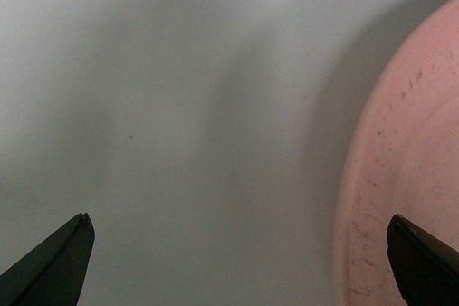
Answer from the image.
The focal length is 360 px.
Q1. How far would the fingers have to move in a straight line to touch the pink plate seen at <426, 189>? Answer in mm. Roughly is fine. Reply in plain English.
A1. Distance from the fingertips to the pink plate seen at <426, 189>: 70 millimeters.

